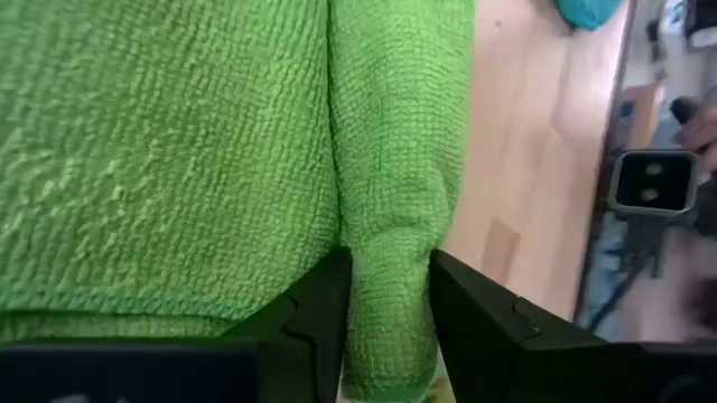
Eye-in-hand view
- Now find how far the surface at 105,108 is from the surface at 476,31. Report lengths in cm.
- Looks like 14.3 centimeters.
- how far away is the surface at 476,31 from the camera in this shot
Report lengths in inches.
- 6.2 inches, roughly.
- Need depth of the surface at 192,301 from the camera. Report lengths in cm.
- About 8.4 centimeters from the camera.
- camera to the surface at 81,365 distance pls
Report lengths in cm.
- Around 3.5 centimeters.
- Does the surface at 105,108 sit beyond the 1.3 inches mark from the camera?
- yes
